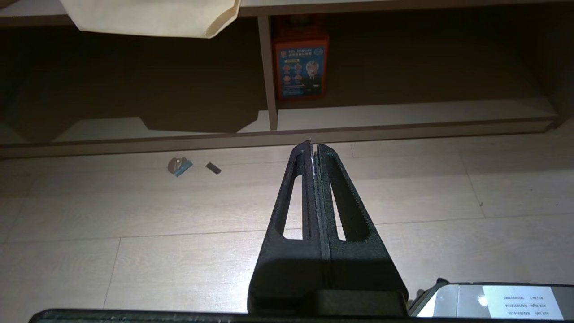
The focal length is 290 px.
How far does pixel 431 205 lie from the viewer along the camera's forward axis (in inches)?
29.86

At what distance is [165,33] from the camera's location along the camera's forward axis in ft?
1.54

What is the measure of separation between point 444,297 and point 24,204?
101.2 centimetres

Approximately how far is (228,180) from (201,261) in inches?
8.71

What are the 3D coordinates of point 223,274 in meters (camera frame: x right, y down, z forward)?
(-0.148, 0.259, 0.679)

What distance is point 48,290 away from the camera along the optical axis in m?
0.67

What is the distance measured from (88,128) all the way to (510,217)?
1.16m

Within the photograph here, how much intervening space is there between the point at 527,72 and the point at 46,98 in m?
1.45

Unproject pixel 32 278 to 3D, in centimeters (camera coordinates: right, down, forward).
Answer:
(-60.5, 27.6, 69.1)

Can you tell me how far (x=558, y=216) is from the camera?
0.74m

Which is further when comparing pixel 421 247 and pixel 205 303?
pixel 421 247

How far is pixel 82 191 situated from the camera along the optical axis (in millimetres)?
800

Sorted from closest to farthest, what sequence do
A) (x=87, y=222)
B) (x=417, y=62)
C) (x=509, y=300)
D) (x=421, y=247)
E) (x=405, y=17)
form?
(x=509, y=300)
(x=421, y=247)
(x=87, y=222)
(x=417, y=62)
(x=405, y=17)

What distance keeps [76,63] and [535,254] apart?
4.594ft

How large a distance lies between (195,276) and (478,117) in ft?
2.78

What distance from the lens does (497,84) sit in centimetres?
85.7

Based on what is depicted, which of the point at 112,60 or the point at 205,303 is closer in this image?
the point at 205,303

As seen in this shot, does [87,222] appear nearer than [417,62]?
Yes

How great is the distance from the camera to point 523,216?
73.9 cm

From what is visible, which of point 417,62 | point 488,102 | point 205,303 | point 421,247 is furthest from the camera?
point 417,62

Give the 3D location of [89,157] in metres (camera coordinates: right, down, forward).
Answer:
(-0.581, -0.016, 0.853)

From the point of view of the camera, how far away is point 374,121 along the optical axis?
80.4cm

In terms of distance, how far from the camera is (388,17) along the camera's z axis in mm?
996
